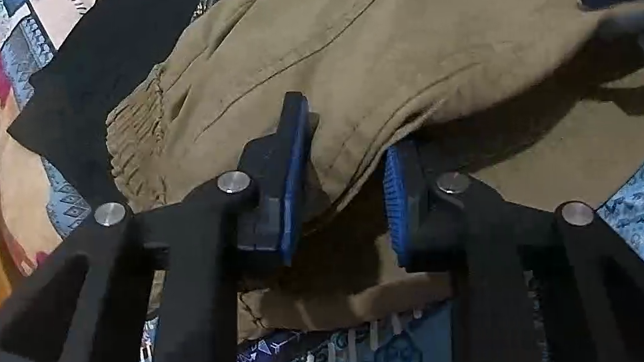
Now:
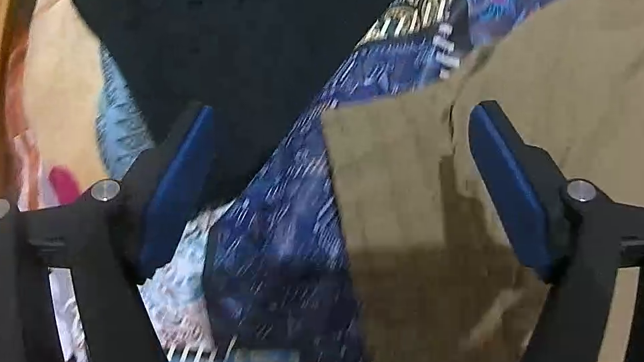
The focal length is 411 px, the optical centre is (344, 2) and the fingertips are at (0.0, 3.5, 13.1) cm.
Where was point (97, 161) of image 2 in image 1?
[54, 233]
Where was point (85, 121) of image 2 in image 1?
[43, 212]
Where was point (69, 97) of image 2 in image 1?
[30, 203]
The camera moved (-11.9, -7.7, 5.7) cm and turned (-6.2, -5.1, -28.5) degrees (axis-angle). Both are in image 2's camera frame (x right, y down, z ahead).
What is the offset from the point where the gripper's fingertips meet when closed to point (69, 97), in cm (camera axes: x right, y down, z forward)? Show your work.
Same point in image 1: (30, 203)
Lens distortion: too large to triangulate
Estimated depth ≈ 27.2 cm
Right of the camera ≈ -22.4 cm
Down from the camera ≈ 7.7 cm
Offset = (right, down, depth) - fingertips = (-22.4, 7.7, 27.2) - (0.0, 3.5, 13.1) = (-22.4, 4.2, 14.1) cm
Between the fingers? no
